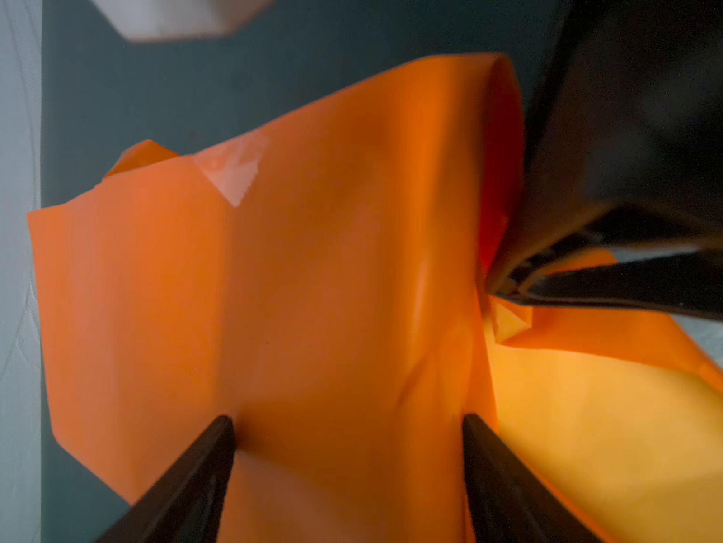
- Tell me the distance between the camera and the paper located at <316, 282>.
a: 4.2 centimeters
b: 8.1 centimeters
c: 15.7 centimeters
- b
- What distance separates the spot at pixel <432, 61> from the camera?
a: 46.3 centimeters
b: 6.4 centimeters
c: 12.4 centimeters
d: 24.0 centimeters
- b
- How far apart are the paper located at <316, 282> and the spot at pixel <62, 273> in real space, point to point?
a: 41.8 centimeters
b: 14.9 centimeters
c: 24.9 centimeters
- b
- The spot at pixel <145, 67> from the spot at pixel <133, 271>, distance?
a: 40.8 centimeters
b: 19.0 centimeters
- b
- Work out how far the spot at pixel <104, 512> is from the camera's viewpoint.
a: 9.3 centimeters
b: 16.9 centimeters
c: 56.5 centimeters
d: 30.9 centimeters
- d
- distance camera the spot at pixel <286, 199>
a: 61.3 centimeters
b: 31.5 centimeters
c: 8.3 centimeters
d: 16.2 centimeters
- c
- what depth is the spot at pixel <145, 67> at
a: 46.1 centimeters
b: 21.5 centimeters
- b
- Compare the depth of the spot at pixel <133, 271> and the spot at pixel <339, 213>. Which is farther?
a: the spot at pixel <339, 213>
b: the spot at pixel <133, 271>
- b
